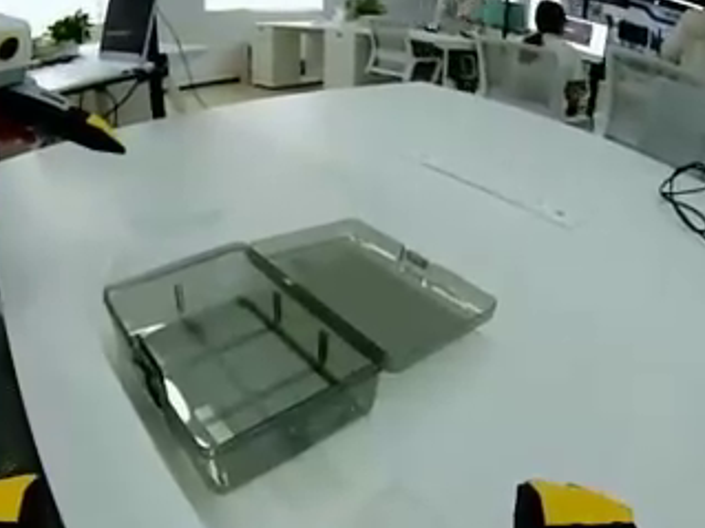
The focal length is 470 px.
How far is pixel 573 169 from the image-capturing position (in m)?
0.735

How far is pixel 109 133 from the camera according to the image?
0.361m

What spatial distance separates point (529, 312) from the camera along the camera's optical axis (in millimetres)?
375

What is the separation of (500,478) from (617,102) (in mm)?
1756

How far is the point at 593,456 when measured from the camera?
0.819ft

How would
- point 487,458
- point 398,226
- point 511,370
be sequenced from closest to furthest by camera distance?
1. point 487,458
2. point 511,370
3. point 398,226

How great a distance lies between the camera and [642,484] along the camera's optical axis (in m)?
0.227

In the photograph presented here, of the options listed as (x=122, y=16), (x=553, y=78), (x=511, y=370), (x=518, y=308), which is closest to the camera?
(x=511, y=370)

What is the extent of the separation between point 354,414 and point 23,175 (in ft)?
2.136

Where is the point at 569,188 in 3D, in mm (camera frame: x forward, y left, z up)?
(643, -327, 112)

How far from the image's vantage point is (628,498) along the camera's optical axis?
0.221m

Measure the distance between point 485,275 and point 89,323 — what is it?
0.343 m

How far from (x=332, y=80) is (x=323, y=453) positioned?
4.185 m

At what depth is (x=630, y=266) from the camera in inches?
18.11

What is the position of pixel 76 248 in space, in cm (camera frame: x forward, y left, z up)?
(41.3, 27.7, 1.8)

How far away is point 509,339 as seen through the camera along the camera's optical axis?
0.345 metres

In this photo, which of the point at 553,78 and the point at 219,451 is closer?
the point at 219,451

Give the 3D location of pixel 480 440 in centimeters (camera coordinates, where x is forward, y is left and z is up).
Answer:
(26.0, -8.0, -10.4)

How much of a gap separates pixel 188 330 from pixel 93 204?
29.1 cm

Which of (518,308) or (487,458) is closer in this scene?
(487,458)

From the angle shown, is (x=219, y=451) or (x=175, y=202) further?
(x=175, y=202)

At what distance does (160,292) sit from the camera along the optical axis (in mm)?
311

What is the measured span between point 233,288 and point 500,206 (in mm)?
358
